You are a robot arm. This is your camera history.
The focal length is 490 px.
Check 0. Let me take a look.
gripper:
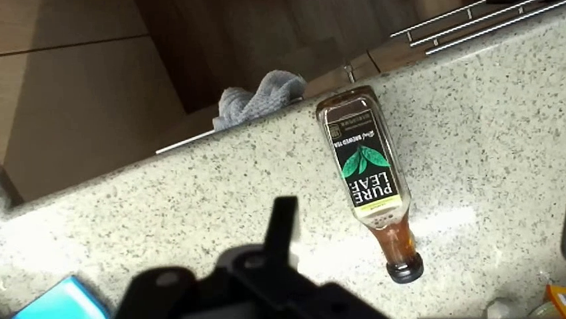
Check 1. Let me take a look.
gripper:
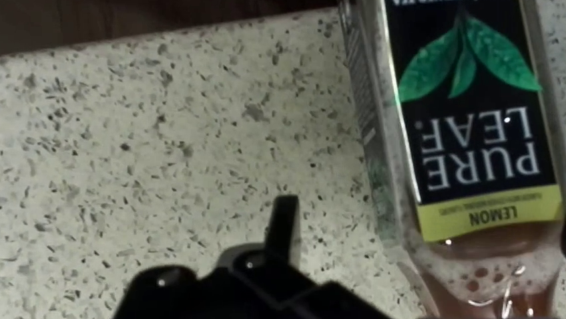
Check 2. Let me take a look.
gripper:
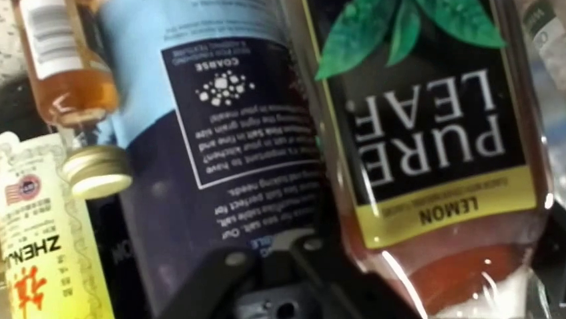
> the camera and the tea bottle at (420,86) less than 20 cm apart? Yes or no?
yes
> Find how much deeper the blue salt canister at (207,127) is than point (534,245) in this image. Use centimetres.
roughly 5.5 cm
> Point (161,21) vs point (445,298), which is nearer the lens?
point (445,298)
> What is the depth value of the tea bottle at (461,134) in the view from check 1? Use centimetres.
roughly 15.4 cm
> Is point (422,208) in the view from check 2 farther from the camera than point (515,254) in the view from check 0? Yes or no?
no
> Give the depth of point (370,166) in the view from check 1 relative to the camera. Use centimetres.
roughly 20.7 cm
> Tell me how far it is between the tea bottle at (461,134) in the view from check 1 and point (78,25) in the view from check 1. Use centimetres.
roughly 109.9 cm
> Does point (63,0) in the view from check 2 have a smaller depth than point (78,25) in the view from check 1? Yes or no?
yes
